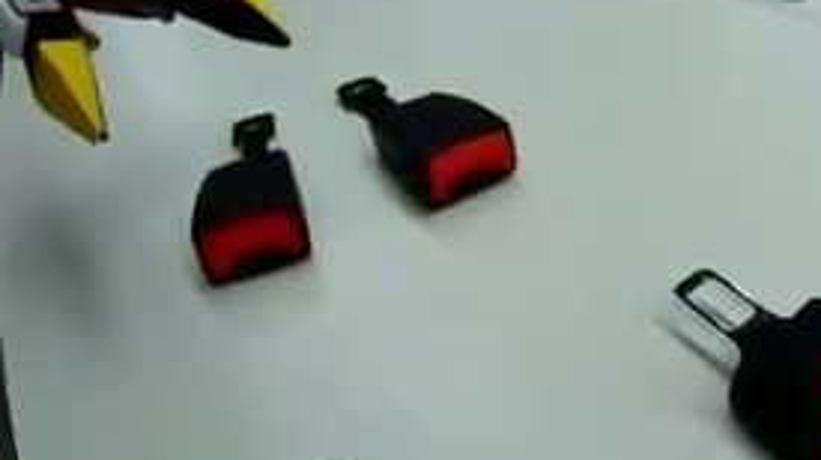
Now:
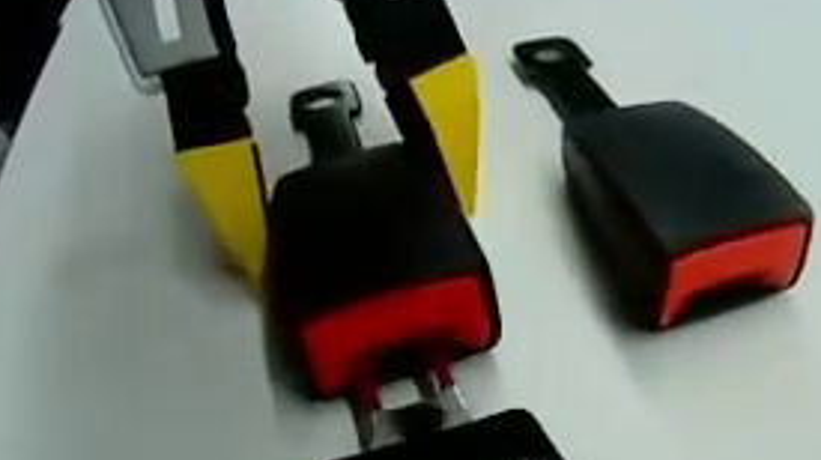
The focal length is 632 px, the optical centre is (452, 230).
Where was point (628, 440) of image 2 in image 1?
[431, 260]
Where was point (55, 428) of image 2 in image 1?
[94, 357]
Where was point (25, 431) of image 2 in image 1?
[72, 367]
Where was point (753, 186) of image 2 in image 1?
[475, 119]
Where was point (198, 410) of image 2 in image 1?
[188, 314]
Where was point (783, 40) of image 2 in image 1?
[522, 43]
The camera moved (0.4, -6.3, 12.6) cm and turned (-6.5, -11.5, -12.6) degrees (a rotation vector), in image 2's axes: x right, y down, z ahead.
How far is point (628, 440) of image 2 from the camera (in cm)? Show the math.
Same point in image 1: (431, 260)
Lens distortion: too large to triangulate
Depth ≈ 13.9 cm
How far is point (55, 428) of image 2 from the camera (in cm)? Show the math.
Same point in image 1: (94, 357)
Lens distortion: too large to triangulate
Depth ≈ 15.6 cm
